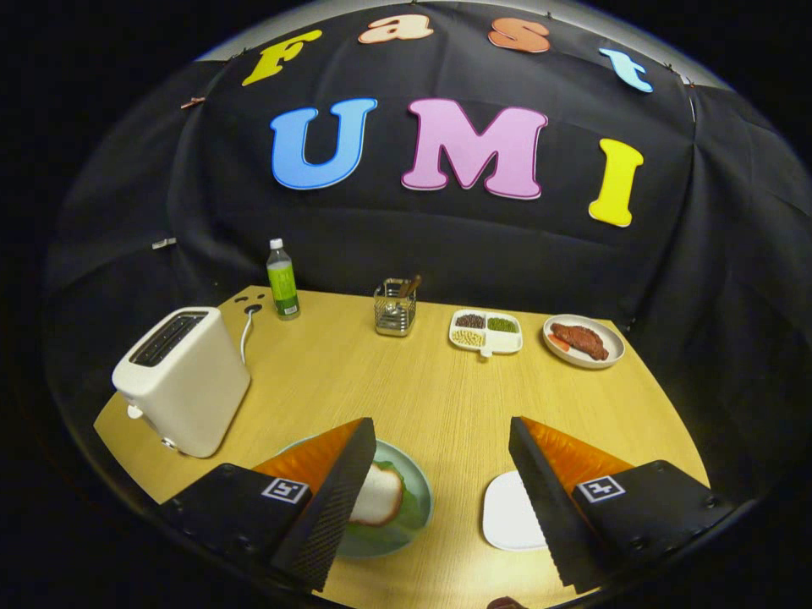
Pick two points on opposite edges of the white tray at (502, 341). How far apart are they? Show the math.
Actual size ≈ 15.6 cm
Opposite edges: (449, 328), (521, 339)
Apparent size = √((521 - 449)² + (339 - 328)²) = 73 px
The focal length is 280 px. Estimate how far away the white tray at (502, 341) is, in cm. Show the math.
Distance = focal length × actual size / apparent size = 280 × 15.6 / 73 = 59.8 cm
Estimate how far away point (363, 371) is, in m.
0.47
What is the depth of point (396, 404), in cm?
40.9
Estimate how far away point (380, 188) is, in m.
0.62
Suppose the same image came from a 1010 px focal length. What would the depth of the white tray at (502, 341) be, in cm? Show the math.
Distance = focal length × actual size / apparent size = 1010 × 15.6 / 73 = 215.8 cm
